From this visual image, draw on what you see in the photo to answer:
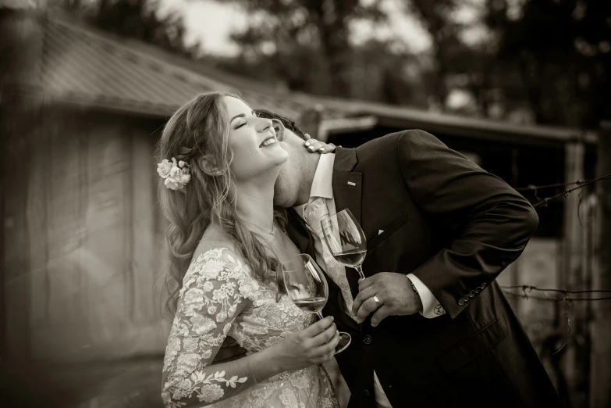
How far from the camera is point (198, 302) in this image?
85.9 inches

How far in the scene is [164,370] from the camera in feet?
7.13

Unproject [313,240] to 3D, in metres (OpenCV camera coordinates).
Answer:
(0.04, 0.17, 2.68)

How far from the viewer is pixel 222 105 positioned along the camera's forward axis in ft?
8.35

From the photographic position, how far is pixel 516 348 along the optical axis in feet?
7.69

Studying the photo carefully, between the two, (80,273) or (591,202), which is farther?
(80,273)

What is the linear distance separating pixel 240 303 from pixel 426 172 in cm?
90

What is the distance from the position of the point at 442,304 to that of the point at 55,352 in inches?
228

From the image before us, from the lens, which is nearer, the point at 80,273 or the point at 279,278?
the point at 279,278

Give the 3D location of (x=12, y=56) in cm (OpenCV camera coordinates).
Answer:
(-180, -90, 352)

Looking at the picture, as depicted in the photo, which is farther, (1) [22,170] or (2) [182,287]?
(1) [22,170]

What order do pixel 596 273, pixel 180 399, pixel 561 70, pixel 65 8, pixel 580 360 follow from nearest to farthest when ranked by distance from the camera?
pixel 180 399
pixel 596 273
pixel 580 360
pixel 65 8
pixel 561 70

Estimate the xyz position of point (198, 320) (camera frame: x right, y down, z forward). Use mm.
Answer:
(-405, 442, 2164)

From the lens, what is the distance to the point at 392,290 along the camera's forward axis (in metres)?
2.05

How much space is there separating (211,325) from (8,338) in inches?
187

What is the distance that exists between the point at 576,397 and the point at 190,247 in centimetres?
395

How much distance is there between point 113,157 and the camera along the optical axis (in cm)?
743

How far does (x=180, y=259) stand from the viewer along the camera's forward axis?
103 inches

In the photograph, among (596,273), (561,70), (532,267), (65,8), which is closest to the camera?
(596,273)

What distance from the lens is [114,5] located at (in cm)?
1505

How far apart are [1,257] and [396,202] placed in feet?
12.1

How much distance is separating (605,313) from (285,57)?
63.3 ft

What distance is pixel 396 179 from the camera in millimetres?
2314
